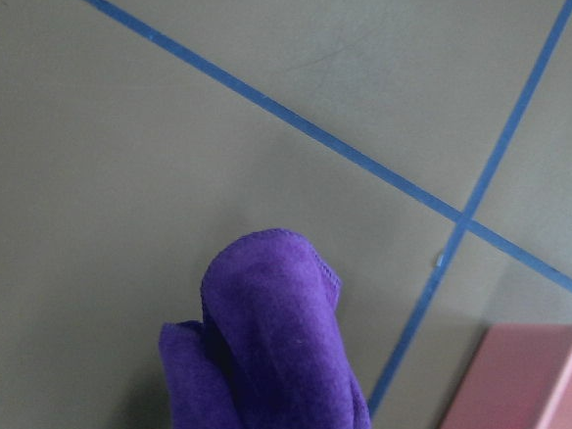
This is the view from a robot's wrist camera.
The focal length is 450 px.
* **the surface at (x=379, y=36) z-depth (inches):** 14.9
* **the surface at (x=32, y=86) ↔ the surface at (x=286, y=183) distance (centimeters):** 20.0
